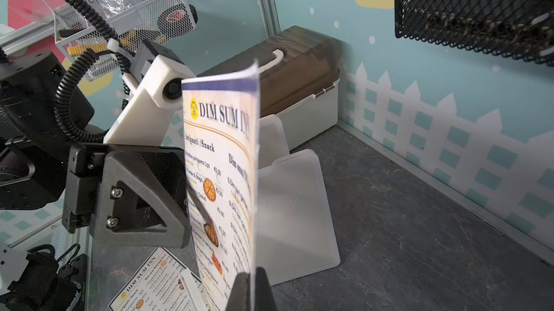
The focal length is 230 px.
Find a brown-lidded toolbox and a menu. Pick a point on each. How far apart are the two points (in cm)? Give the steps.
Brown-lidded toolbox: pixel (296, 57), depth ≈ 48.5 cm
Menu: pixel (151, 307), depth ≈ 46.0 cm
Difference across the image ≈ 55.4 cm
Depth difference = 48.5 - 46.0 = 2.5 cm
Distance = √(difference across the image² + depth difference²) = √(55.4² + 2.5²) = 55.5 cm
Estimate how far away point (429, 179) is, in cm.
46.8
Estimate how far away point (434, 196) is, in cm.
43.6
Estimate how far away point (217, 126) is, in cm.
10.4
